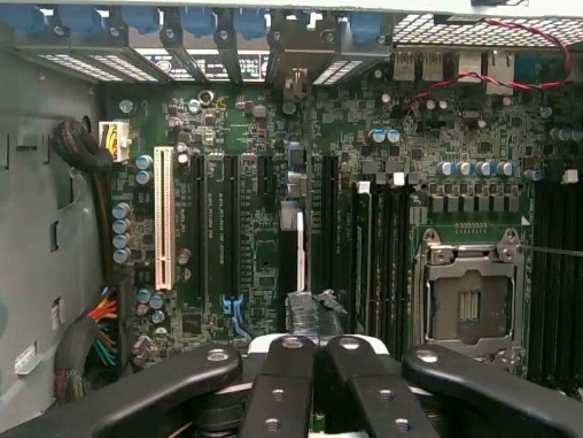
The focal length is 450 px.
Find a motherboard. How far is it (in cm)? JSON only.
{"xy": [367, 191], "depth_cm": 27.0}
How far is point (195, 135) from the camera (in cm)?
28.0
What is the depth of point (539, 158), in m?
0.299
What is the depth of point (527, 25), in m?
0.181
